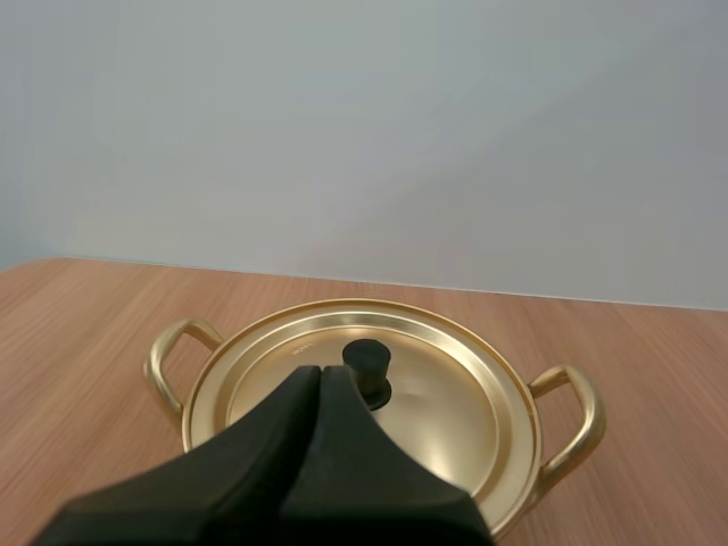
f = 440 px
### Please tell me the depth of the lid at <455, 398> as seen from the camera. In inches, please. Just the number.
9.0

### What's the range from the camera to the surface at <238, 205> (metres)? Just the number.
0.411

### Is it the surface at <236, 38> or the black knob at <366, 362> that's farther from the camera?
surface at <236, 38>

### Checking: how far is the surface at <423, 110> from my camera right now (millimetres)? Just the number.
363

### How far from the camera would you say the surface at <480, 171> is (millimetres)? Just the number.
387

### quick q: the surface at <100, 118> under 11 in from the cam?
no

